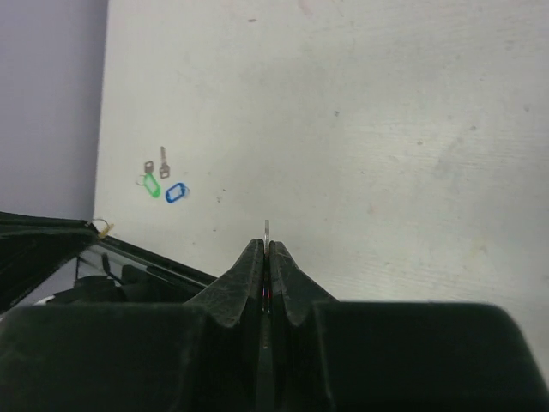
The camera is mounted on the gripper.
Query: Calculate the distance from pixel x=87, y=121 to pixel x=171, y=190. (Unit: millimetres) Digits only.
Result: 325
Query: Need depth of pixel x=171, y=190 from the camera. (Unit: millimetres) Digits only.
Result: 531
Query: Which is nearest the camera out of pixel x=158, y=219 and pixel x=157, y=315?
Result: pixel x=157, y=315
Query: What is the depth value of pixel x=338, y=384? (Unit: millimetres) Digits only.
Result: 31
Query: Depth difference? pixel x=287, y=206 vs. pixel x=409, y=251. (Unit: millimetres) Digits only.
Result: 84
Query: Find the distance between pixel x=409, y=251 and pixel x=157, y=315. (Unit: millimetres) Digits only.
Result: 313
Query: Depth of pixel x=87, y=121 from the viewer? (Unit: millimetres) Digits only.
Result: 704
